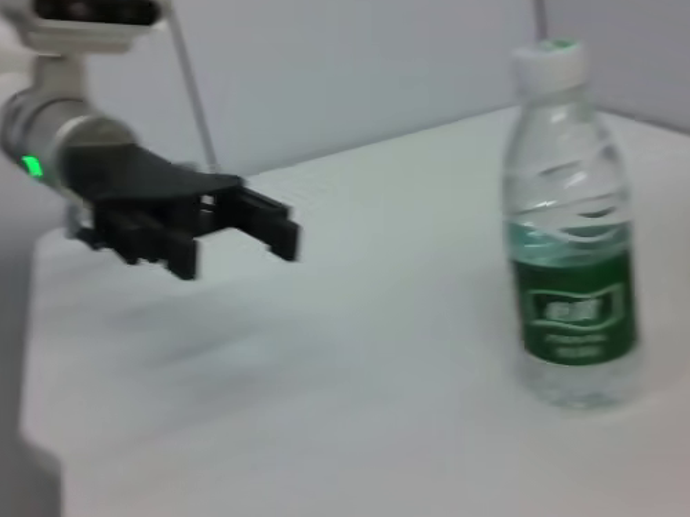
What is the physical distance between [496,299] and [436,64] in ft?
1.512

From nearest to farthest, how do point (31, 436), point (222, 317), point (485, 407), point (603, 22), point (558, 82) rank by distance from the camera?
point (558, 82), point (485, 407), point (31, 436), point (222, 317), point (603, 22)

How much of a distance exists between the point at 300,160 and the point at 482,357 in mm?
498

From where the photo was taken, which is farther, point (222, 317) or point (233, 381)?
point (222, 317)

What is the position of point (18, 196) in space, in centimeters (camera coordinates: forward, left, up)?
(86.2, 33.6, 6.4)

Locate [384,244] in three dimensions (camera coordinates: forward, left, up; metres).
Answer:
(0.670, -0.032, 0.011)

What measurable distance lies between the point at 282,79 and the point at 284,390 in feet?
1.600

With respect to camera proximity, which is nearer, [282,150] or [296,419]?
[296,419]

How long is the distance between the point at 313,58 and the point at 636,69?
0.330 meters

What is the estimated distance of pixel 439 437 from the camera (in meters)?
0.427

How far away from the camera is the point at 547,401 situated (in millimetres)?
439

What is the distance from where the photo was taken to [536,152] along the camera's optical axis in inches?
15.17

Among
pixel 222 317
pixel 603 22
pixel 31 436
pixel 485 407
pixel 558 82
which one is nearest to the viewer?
pixel 558 82

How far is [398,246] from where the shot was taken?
2.185 ft

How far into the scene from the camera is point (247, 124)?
90.7 cm

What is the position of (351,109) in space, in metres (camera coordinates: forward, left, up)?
(0.934, -0.007, 0.168)

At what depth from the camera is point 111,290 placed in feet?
2.248

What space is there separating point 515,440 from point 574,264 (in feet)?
0.305

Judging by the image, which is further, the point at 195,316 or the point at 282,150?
the point at 282,150

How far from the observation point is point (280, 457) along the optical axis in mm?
436

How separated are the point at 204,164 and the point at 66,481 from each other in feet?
1.669

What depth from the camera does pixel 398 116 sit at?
95.3 cm

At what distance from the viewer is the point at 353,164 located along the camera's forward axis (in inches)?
34.86
